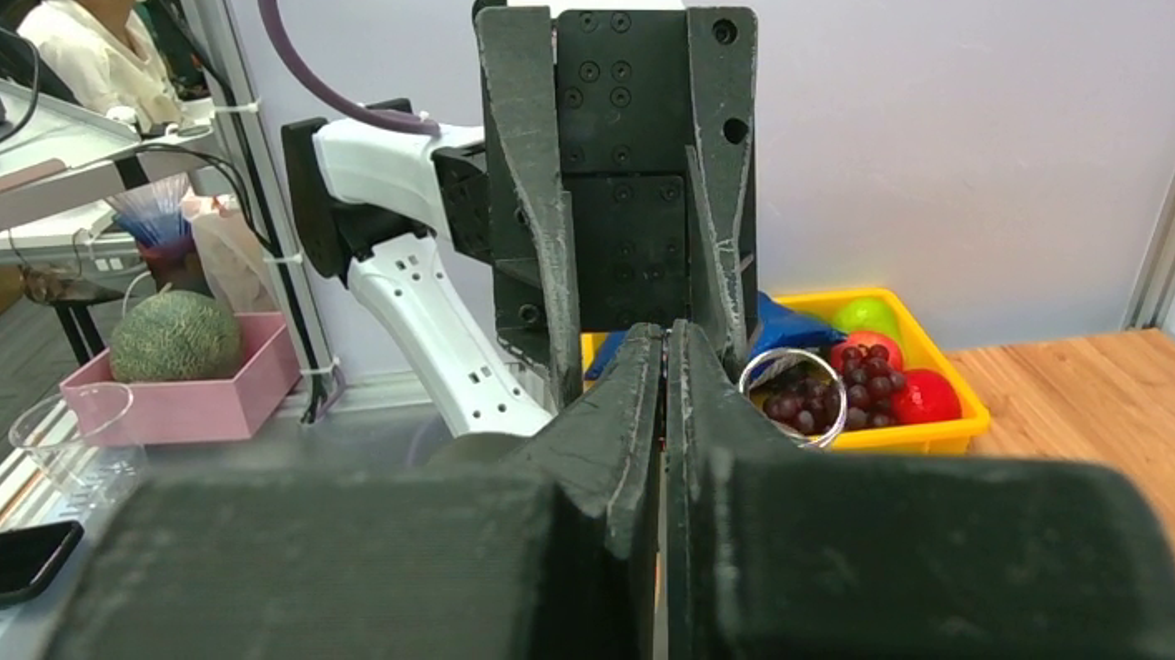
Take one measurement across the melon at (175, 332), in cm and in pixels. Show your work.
Actual span: about 9.6 cm
Edge pixels: (174, 291), (177, 381)
Apparent span = sqrt((177 - 174)^2 + (381 - 291)^2) = 90 px
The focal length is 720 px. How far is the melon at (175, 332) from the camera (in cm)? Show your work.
Depth = focal length * actual span / apparent span = 720 * 9.6 / 90 = 76.8 cm
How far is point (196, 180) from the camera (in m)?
0.668
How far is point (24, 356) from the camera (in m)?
2.266
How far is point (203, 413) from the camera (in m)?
0.708
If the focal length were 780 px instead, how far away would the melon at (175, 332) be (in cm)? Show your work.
Depth = focal length * actual span / apparent span = 780 * 9.6 / 90 = 83.2 cm
